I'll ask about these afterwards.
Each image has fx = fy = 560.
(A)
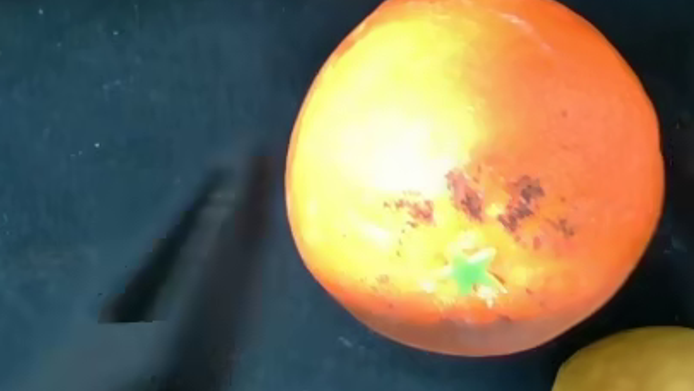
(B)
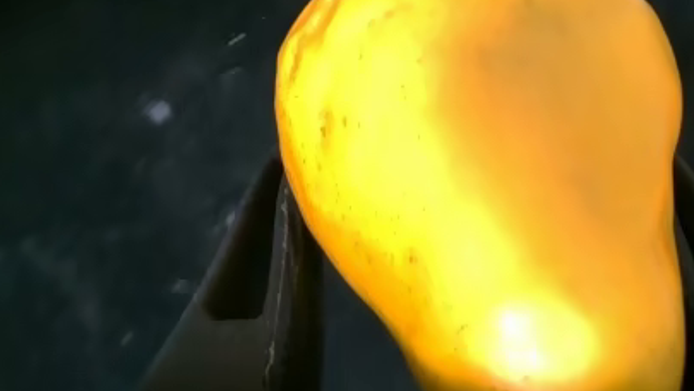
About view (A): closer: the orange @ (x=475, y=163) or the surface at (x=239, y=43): orange @ (x=475, y=163)
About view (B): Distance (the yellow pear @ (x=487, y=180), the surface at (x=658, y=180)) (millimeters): 27
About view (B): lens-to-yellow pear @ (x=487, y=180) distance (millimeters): 60
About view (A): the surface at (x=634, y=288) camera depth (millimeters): 161
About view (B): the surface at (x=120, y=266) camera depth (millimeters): 174
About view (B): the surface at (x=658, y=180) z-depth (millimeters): 68
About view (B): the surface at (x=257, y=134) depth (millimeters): 163
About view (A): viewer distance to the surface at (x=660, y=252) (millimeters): 155
